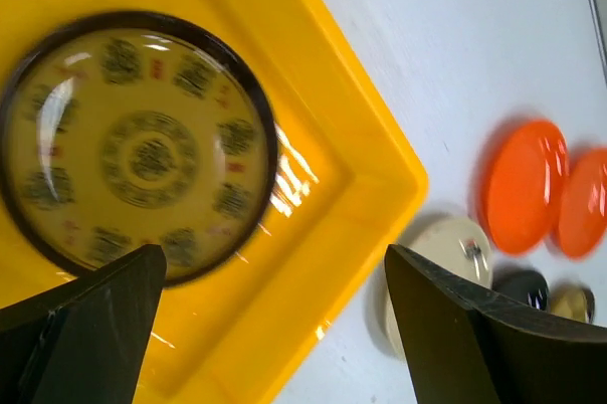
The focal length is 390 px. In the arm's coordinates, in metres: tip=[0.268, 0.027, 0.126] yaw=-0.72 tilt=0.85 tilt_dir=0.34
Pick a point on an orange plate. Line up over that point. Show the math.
Orange plate: pixel (528, 174)
Where the gripper would land: (193, 209)
Error right in the picture: about 0.377 m
Error up in the picture: about 0.004 m
Picture right, in the arm's axes = (cos(yaw), sin(yaw)) = (cos(-0.72), sin(-0.72)) = (0.752, -0.659)
Picture up, in the arm's axes = (-sin(yaw), cos(yaw)) = (0.659, 0.752)
Move = error right * picture right + error up * picture up = 0.377 * (0.752, -0.659) + 0.004 * (0.659, 0.752) = (0.286, -0.245) m
Goal = tip + move = (0.268, 0.027) + (0.286, -0.245) = (0.554, -0.218) m
Length of the move = sqrt(0.286^2 + (-0.245)^2) = 0.377 m
Already lined up (within 0.02 m)? 0.377 >= 0.02, so no
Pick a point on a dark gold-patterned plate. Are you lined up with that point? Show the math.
Dark gold-patterned plate: pixel (135, 136)
Where the gripper would land: (193, 209)
Error right in the picture: about -0.030 m
Error up in the picture: about 0.044 m
Picture right, in the arm's axes = (cos(yaw), sin(yaw)) = (cos(-0.72), sin(-0.72)) = (0.752, -0.659)
Picture up, in the arm's axes = (-sin(yaw), cos(yaw)) = (0.659, 0.752)
Move = error right * picture right + error up * picture up = -0.030 * (0.752, -0.659) + 0.044 * (0.659, 0.752) = (0.006, 0.053) m
Goal = tip + move = (0.268, 0.027) + (0.006, 0.053) = (0.274, 0.080) m
Length of the move = sqrt(0.006^2 + 0.053^2) = 0.053 m
Lined up (within 0.02 m)? 0.053 >= 0.02, so no
